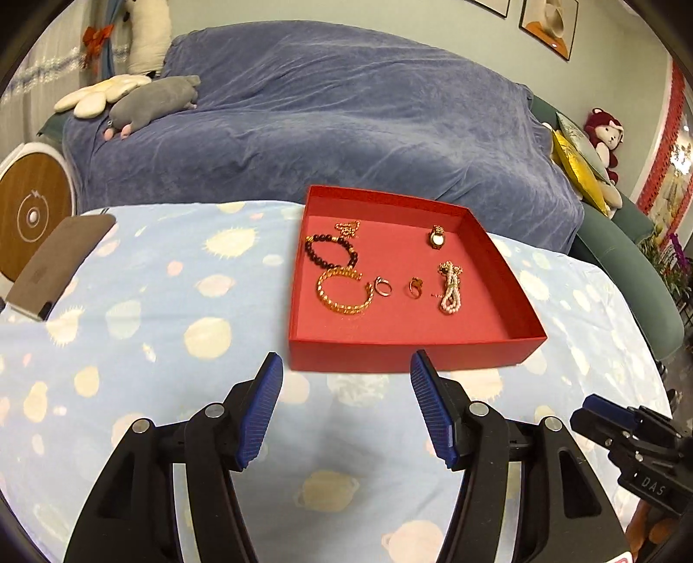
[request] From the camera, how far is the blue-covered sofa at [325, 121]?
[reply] ~77.0 cm
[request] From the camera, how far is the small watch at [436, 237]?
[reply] ~35.6 cm
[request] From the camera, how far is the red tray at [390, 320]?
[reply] ~26.4 cm
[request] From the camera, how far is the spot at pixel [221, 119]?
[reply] ~71.2 cm
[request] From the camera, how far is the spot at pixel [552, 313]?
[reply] ~31.7 cm
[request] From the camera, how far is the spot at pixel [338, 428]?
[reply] ~18.4 cm
